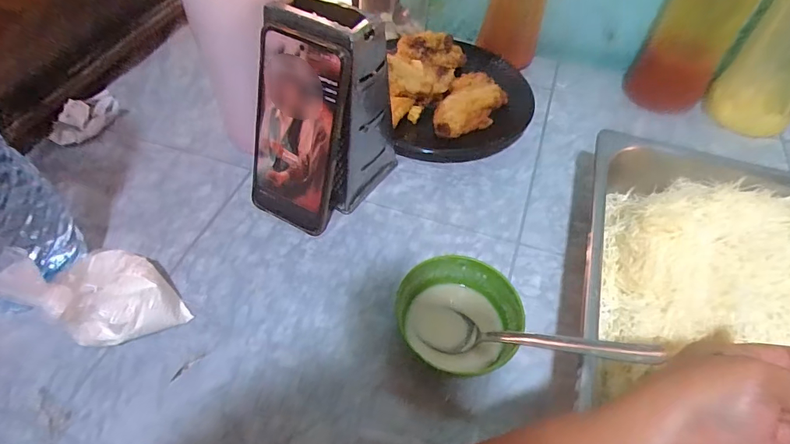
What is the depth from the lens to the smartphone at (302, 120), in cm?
38.8
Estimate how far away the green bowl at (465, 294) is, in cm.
35.4
